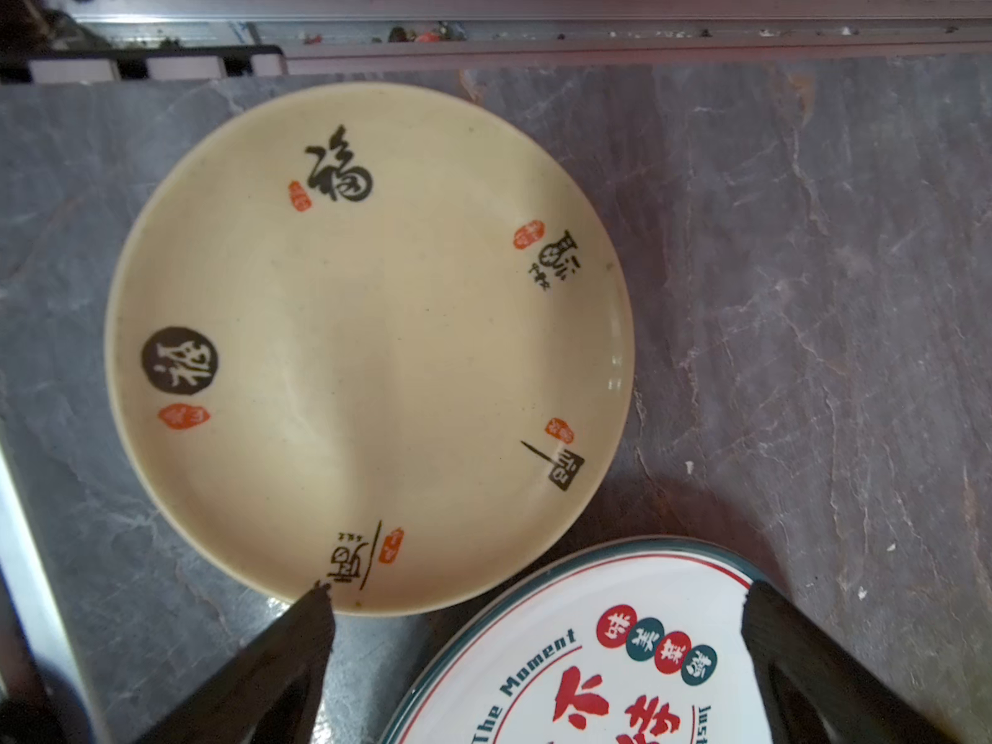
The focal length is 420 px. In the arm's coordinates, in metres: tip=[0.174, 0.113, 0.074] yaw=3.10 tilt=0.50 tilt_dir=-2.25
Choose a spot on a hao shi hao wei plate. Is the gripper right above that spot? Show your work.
Hao shi hao wei plate: pixel (371, 332)
Spot straight below the gripper: (490, 507)
Offset right in the picture ≈ -0.038 m
Offset up in the picture ≈ 0.058 m
Picture right, in the arm's axes = (cos(yaw), sin(yaw)) = (cos(3.10), sin(3.10)) = (-0.999, 0.042)
Picture up, in the arm's axes = (-sin(yaw), cos(yaw)) = (-0.042, -0.999)
Move = offset right × picture right + offset up × picture up = -0.038 × (-0.999, 0.042) + 0.058 × (-0.042, -0.999) = (0.036, -0.060) m
Goal = tip + move = (0.174, 0.113) + (0.036, -0.060) = (0.210, 0.053) m
Length of the move = √(0.036² + (-0.060)²) = 0.070 m
Lined up (within 0.02 m)? 0.070 ≥ 0.02, so no
